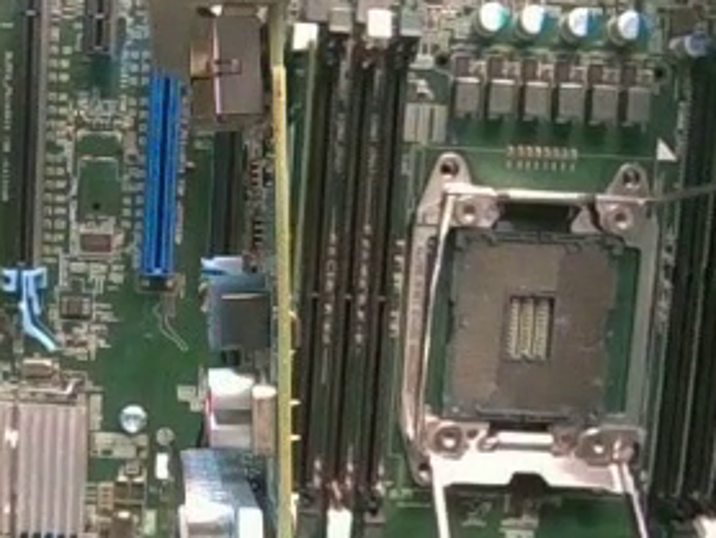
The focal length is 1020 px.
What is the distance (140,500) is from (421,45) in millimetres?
164

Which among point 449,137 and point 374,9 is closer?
point 374,9

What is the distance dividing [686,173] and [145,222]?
166 millimetres

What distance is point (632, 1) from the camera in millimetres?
327

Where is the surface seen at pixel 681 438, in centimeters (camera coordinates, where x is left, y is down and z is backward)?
(-9.9, 5.4, -33.6)

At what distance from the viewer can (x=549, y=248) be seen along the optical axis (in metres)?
0.326

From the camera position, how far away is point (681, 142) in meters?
0.332

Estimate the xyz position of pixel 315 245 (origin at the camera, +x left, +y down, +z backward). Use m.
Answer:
(0.014, -0.007, -0.311)

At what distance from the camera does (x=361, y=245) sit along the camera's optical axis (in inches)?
12.39

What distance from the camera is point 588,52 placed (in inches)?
12.78

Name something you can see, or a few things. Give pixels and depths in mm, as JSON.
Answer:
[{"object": "motherboard", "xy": [27, 359], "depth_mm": 301}, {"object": "open processor socket", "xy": [513, 317], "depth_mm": 326}]

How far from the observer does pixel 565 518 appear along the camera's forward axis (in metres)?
0.336

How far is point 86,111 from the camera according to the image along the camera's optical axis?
0.301 meters

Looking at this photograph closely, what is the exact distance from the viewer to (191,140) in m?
0.306

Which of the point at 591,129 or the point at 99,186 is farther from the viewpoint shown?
the point at 591,129

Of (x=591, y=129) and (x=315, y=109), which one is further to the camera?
(x=591, y=129)

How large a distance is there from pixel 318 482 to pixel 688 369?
0.121m

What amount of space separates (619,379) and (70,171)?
0.183m
